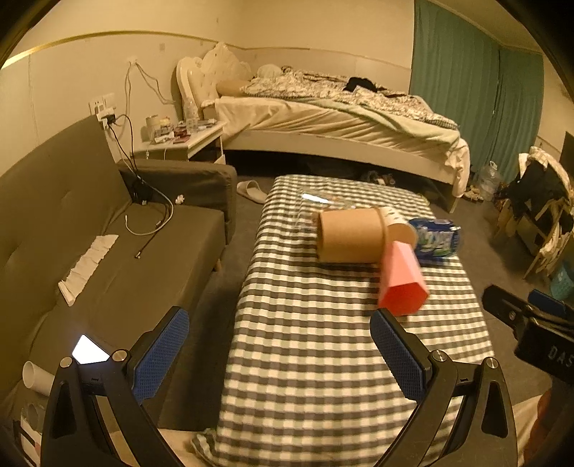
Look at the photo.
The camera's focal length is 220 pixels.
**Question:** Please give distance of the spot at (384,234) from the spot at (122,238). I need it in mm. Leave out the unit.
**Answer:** 798

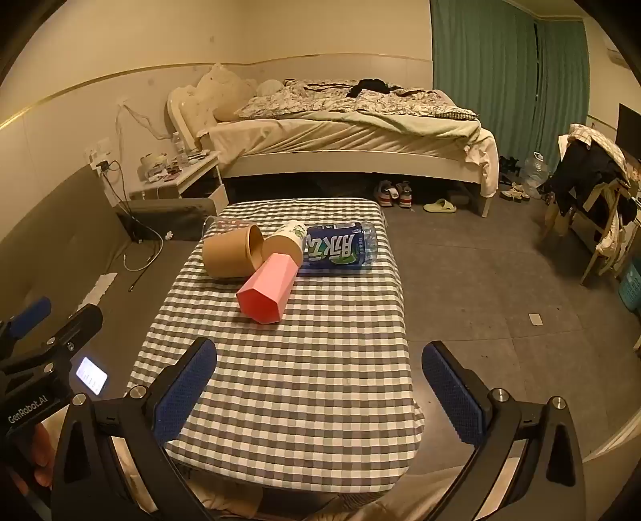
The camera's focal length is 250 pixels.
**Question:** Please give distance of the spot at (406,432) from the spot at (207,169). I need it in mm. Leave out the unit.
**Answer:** 1493

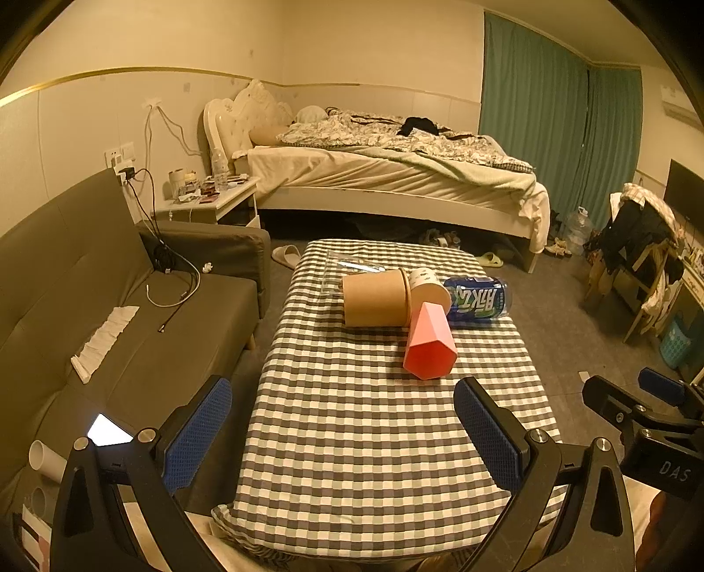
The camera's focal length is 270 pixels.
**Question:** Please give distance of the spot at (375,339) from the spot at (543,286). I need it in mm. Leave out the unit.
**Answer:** 1693

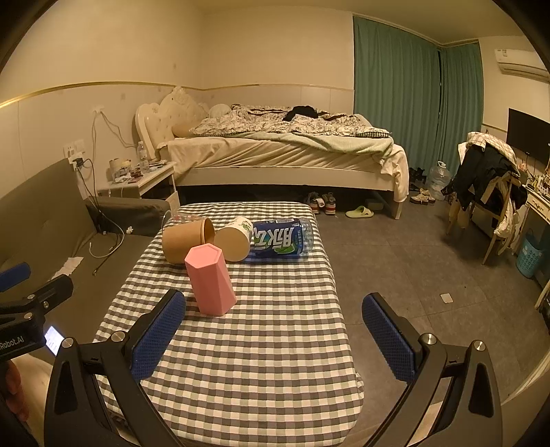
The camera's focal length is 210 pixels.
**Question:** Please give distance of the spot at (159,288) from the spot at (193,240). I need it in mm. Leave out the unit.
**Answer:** 111

